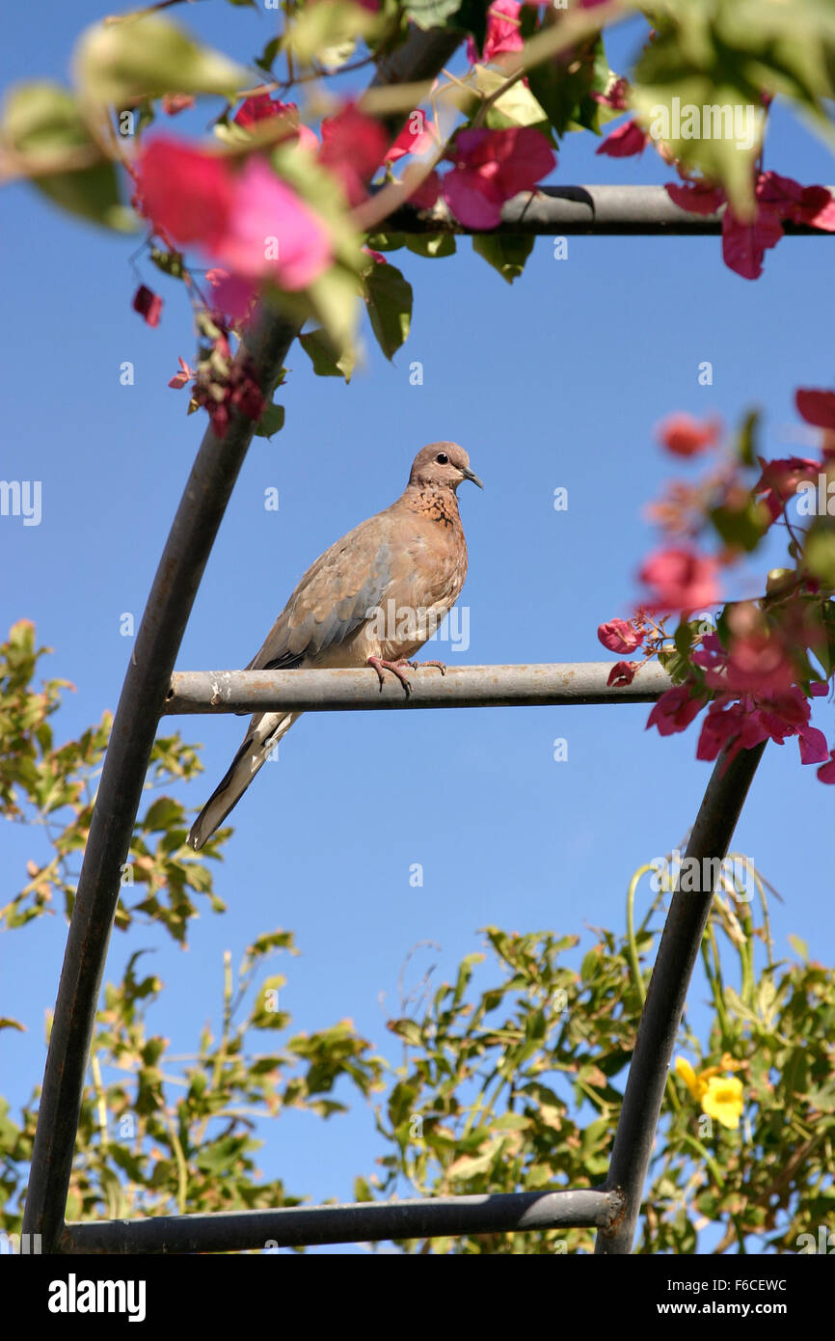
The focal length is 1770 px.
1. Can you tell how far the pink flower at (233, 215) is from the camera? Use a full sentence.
The estimated depth of the pink flower at (233, 215) from the camera is 44.5 centimeters.
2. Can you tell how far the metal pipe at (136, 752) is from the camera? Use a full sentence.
The estimated depth of the metal pipe at (136, 752) from the camera is 83.0 centimeters.
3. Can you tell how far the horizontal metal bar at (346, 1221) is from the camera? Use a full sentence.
The estimated depth of the horizontal metal bar at (346, 1221) from the camera is 93.6 centimeters.
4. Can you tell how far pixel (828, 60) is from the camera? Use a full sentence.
The estimated depth of pixel (828, 60) from the camera is 47.1 centimeters.
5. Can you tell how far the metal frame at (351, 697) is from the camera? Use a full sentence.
The estimated depth of the metal frame at (351, 697) from the camera is 84.8 centimeters.
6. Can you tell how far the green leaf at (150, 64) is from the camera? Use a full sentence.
The estimated depth of the green leaf at (150, 64) from the camera is 44.7 centimeters.
